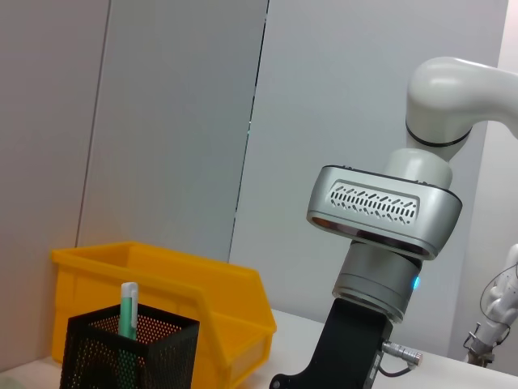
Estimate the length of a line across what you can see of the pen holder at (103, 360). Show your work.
True span ≈ 9.5 cm
Edge pixels: (65, 346), (196, 346)
Span in pixels = 196 − 65 = 131 px
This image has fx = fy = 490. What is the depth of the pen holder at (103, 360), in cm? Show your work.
Depth = focal length × true span ÷ span in pixels = 490 × 9.5 ÷ 131 = 35.5 cm
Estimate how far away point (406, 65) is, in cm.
82.3
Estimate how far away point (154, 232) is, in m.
0.693
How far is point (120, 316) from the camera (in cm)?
40.8
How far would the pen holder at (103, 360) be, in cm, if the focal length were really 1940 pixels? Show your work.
Depth = focal length × true span ÷ span in pixels = 1940 × 9.5 ÷ 131 = 140.7 cm
